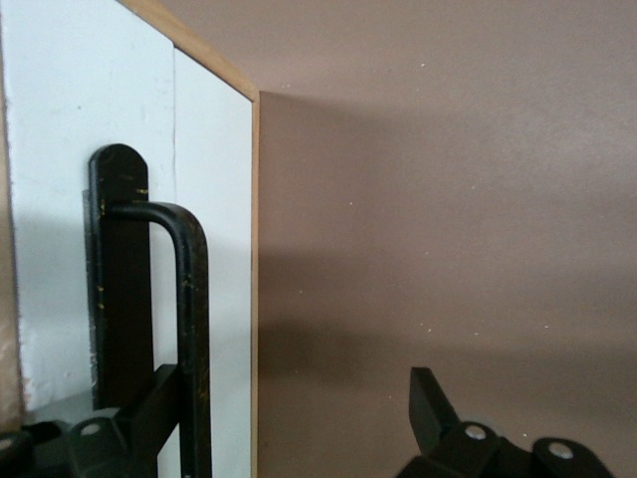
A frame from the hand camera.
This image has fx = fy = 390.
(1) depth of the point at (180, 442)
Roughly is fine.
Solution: 14 centimetres
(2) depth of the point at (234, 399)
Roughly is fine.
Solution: 27 centimetres
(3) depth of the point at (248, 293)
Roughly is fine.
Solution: 29 centimetres
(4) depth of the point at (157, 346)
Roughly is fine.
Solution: 17 centimetres
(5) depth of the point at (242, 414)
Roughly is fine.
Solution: 29 centimetres
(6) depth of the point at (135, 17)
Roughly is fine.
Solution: 15 centimetres
